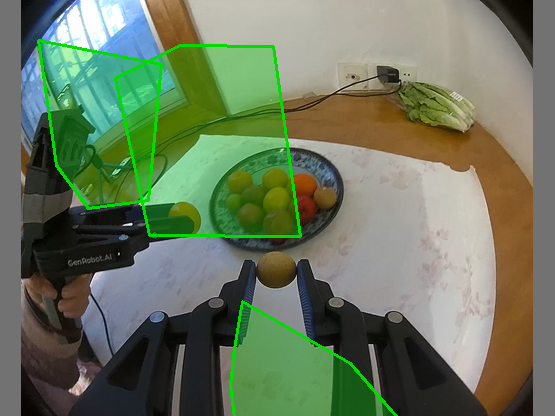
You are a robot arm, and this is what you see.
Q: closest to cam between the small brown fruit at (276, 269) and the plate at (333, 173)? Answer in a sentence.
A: In the depth comparison of the small brown fruit at (276, 269) and the plate at (333, 173), the closer one is the small brown fruit.
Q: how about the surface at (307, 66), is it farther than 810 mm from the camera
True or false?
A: False.
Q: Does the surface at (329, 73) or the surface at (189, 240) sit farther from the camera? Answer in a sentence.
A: Of the surface at (329, 73) and the surface at (189, 240), the more remote from the camera is the surface at (329, 73).
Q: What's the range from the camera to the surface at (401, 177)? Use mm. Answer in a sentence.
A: The camera is separated from the surface at (401, 177) by 239 mm.
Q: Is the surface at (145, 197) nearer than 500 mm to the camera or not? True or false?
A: True.
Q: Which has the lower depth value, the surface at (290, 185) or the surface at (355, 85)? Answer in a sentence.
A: Of the surface at (290, 185) and the surface at (355, 85), the shallower in depth is the surface at (290, 185).
